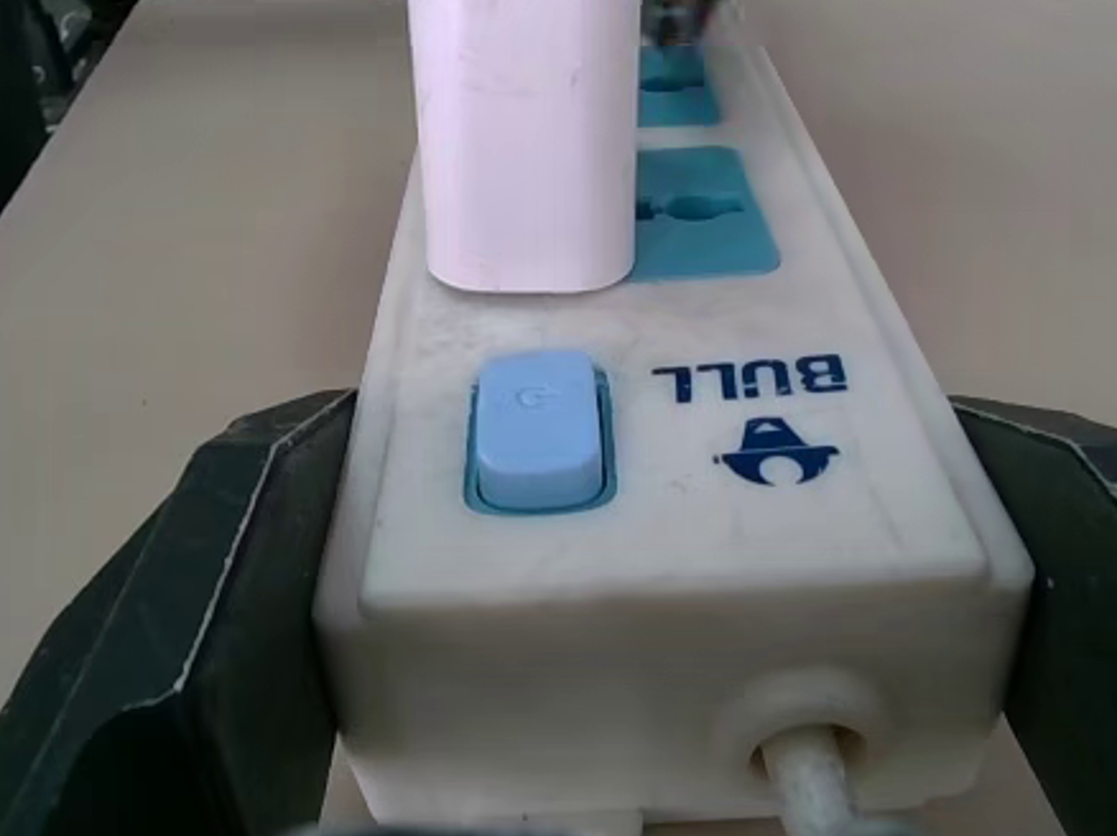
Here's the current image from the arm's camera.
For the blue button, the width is 1.0 cm.
